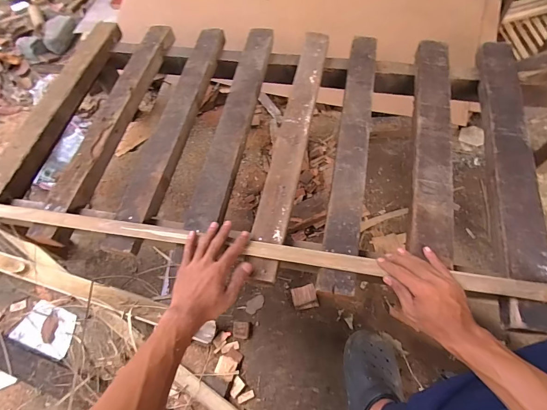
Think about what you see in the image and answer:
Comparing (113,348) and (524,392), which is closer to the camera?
(524,392)

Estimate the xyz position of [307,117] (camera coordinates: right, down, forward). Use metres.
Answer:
(0.071, -0.183, 0.687)

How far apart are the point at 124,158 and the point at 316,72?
2.297 ft

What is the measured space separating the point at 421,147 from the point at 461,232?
405 millimetres

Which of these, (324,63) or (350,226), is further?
(324,63)

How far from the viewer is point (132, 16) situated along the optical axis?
1123mm

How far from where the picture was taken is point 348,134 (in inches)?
25.55

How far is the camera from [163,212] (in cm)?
96.8

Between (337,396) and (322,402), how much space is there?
0.039m

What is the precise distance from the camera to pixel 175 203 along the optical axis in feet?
3.266

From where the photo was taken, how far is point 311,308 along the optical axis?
827 millimetres

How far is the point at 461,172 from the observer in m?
0.974

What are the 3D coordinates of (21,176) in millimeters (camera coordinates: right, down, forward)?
(-553, -64, 708)

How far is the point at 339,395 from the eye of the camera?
743mm

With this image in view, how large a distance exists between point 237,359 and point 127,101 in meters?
0.660

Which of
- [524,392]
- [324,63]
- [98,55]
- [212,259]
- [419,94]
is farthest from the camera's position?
[98,55]

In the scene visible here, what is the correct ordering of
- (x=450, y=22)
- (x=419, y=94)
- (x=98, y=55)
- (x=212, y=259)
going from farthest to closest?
(x=450, y=22), (x=98, y=55), (x=419, y=94), (x=212, y=259)

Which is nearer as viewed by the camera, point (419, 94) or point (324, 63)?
point (419, 94)

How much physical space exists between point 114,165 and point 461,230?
105.4 centimetres

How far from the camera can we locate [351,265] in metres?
0.527

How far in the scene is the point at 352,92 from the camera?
0.710m

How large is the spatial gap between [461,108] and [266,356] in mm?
904

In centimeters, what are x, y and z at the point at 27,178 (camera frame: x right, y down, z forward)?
(-56.6, -6.1, 74.2)
